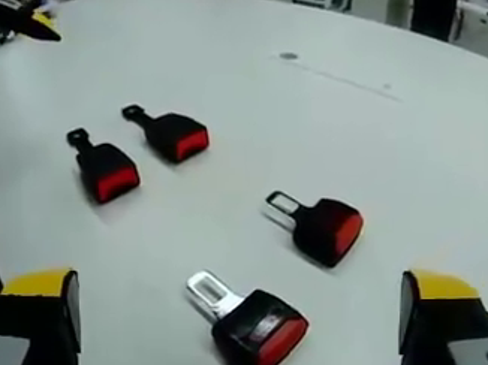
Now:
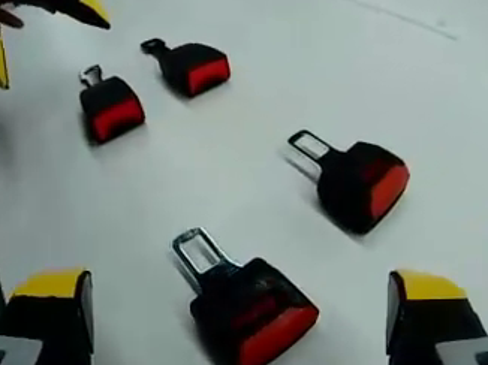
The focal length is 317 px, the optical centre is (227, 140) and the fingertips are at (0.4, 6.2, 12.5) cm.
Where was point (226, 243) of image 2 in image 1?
[227, 281]
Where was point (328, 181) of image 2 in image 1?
[301, 230]
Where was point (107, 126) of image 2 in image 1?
[108, 189]
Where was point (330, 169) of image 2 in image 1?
[301, 221]
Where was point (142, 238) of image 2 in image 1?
[157, 281]
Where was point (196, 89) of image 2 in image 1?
[182, 156]
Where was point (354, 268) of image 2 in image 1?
[328, 292]
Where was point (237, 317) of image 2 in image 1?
[247, 334]
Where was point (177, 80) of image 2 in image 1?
[165, 149]
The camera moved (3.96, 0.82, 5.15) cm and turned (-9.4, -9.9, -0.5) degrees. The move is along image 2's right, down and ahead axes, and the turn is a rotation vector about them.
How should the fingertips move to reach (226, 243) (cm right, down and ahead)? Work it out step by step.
In image 1: (227, 281)
Lens distortion: noticeable, but triangulation still works here
Without the rotation = (227, 281) rotated by (9.4, 9.9, 0.5) degrees = (280, 224)
Disparity in x = 280 - 226 = 54 px
Pixels from centre = 280 - 227 = 53 px
Depth = (focal length * move right - pixels from centre * move ahead) / disparity = (317 * 3.96 - 53 * 5.15) / 54 = (1255.32 - 272.95) / 54 = 982.37 / 54 = 18.2 cm
Right of the camera ~ 0.0 cm
Down from the camera ~ 6.2 cm
From the fingertips = (right, down, depth) - fingertips = (0.0, 6.2, 18.2) - (0.4, 6.2, 12.5) = (-0.4, 0.0, 5.7) cm
If I closed now, would that point be between the fingertips? no
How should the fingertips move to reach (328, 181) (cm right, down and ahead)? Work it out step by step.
In image 1: (301, 230)
Lens distortion: small
Without the rotation = (301, 230) rotated by (9.4, 9.9, 0.5) degrees = (358, 180)
Disparity in x = 358 - 328 = 30 px
Pixels from centre = 358 - 227 = 131 px
Depth = (focal length * move right - pixels from centre * move ahead) / disparity = (317 * 3.96 - 131 * 5.15) / 30 = (1255.32 - 674.65) / 30 = 580.67 / 30 = 19.4 cm
Right of the camera ~ 6.5 cm
Down from the camera ~ 2.7 cm
From the fingertips = (right, down, depth) - fingertips = (6.5, 2.7, 19.4) - (0.4, 6.2, 12.5) = (6.1, -3.5, 6.9) cm
If I closed now, would that point be between the fingertips? no
